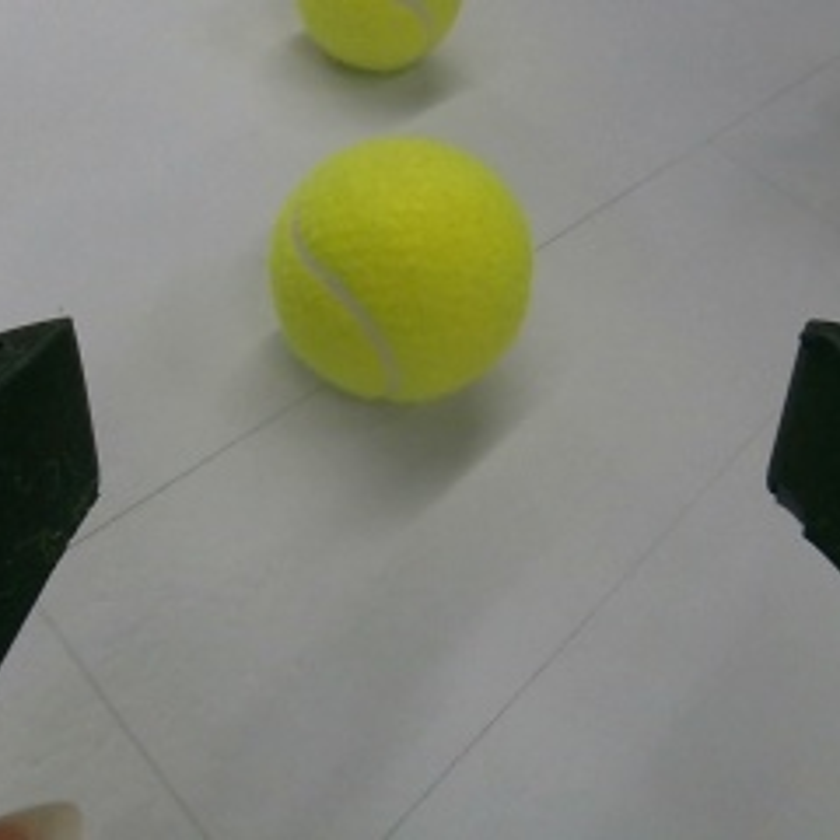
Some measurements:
Input: How broad is the tennis ball located at 404,253, in centimeters?
Output: 6.1 centimetres
Input: Say the depth of the tennis ball located at 404,253. Give it in centimeters.
Output: 16.4 centimetres
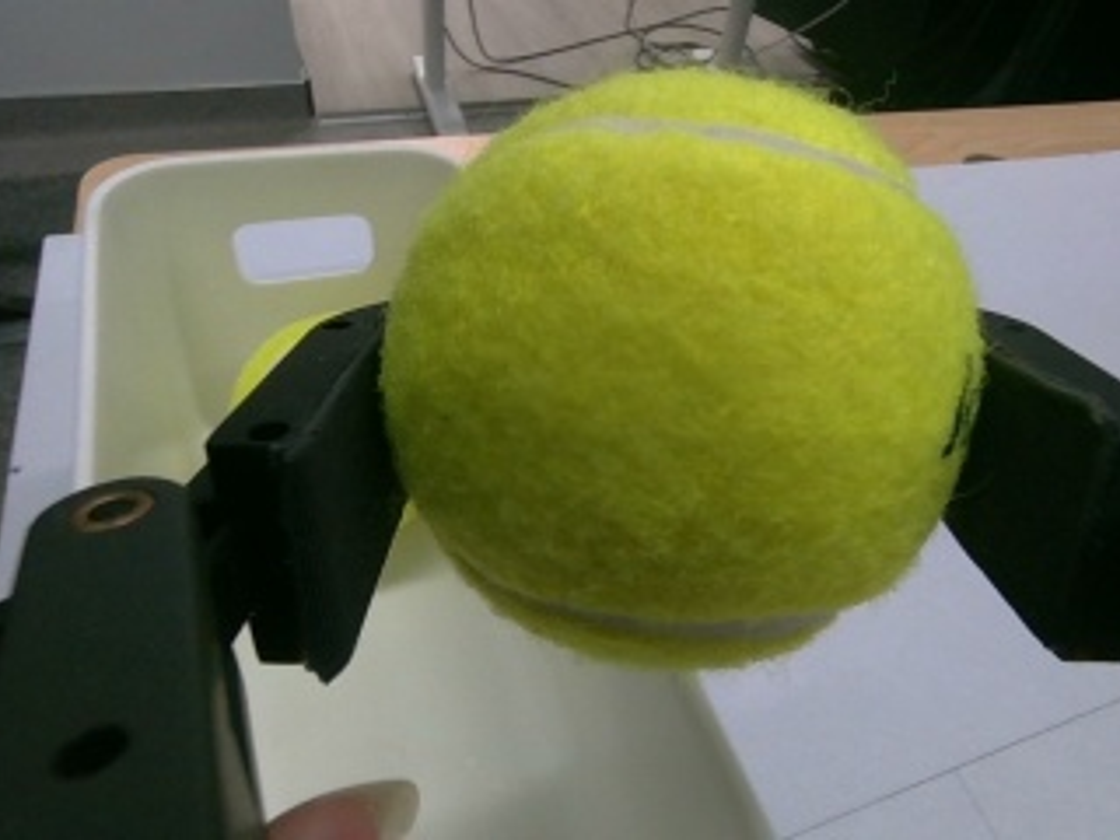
Input: Say the depth of the tennis ball located at 684,337. Give it in centimeters.
Output: 7.3 centimetres
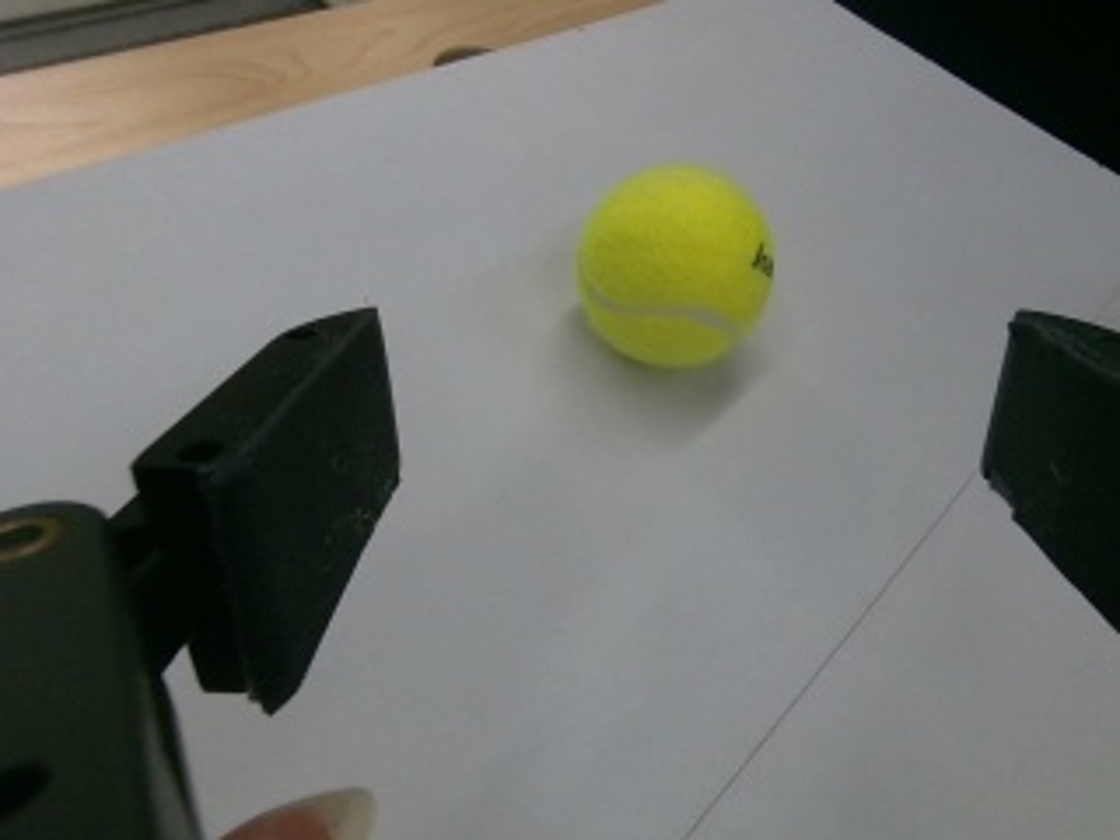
Input: Say the depth of the tennis ball. Give it in centimeters.
Output: 22.8 centimetres
